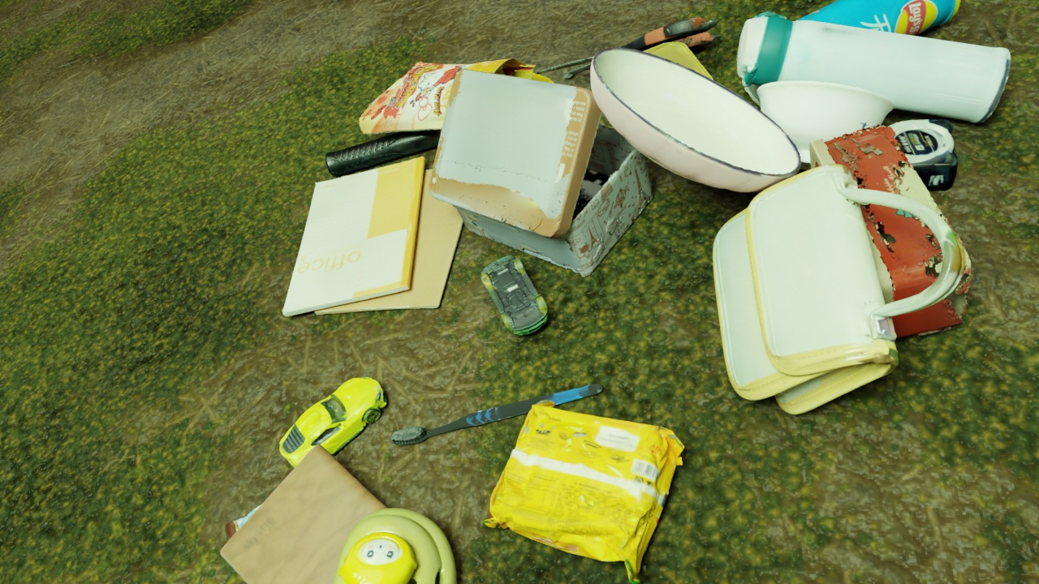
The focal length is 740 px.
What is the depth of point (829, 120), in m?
0.65
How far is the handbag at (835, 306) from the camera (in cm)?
52.5
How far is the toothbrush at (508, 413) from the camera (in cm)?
63.3
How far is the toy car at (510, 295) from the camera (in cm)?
69.5
